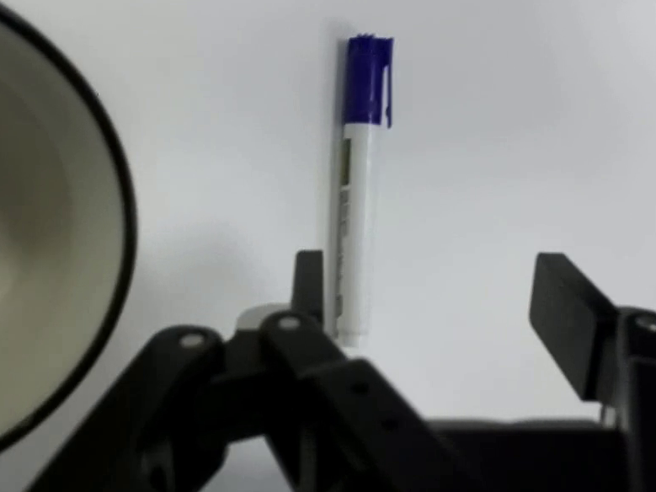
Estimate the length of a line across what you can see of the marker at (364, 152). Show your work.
True span ≈ 13.4 cm
Opposite edges: (352, 347), (372, 35)
Apparent span = √((372 − 352)² + (347 − 35)²) = 313 px
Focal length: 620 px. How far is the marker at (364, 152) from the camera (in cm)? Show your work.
Distance = focal length × true span / apparent span = 620 × 13.4 / 313 = 26.5 cm
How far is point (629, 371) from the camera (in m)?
0.10
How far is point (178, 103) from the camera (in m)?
0.23
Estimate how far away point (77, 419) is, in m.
0.21
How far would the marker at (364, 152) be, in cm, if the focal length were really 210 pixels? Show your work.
Distance = focal length × true span / apparent span = 210 × 13.4 / 313 = 9.0 cm
